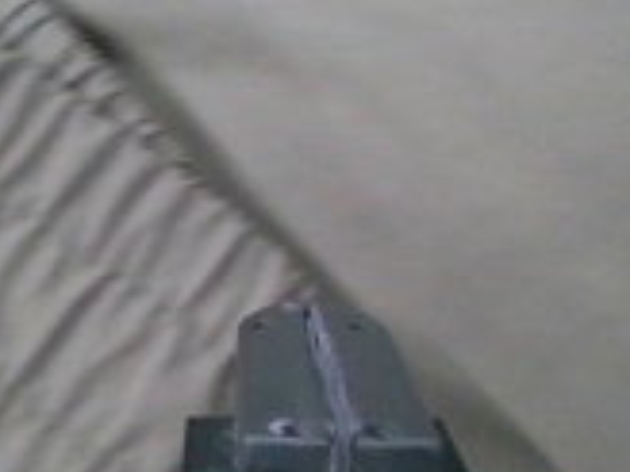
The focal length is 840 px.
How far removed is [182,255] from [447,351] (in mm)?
43

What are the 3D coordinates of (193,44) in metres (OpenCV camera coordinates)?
(-0.026, -0.040, 0.176)

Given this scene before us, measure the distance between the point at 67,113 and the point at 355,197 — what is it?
5.3cm

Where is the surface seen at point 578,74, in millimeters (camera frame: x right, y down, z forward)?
(45, -27, 152)

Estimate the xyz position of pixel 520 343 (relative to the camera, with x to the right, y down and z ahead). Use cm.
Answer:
(3.0, 1.6, 12.5)

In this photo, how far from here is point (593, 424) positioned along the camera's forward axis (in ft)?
0.39

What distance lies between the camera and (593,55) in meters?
0.15

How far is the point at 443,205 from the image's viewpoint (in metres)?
0.15

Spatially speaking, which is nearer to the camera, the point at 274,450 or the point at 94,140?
the point at 274,450

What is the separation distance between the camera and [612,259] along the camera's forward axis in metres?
0.13

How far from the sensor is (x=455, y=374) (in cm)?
11.5

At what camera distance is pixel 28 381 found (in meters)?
0.12

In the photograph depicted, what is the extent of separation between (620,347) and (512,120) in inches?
1.76

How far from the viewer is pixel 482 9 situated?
6.49 inches

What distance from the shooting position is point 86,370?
0.12 metres

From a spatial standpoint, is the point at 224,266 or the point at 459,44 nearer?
the point at 224,266

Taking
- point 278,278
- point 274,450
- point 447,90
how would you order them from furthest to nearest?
point 447,90 → point 278,278 → point 274,450

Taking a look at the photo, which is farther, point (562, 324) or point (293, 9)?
point (293, 9)

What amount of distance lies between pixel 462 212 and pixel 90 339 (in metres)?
0.07

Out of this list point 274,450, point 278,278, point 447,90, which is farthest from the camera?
point 447,90

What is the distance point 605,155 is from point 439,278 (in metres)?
0.03

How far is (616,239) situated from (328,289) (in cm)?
4.5

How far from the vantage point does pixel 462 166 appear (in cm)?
14.8
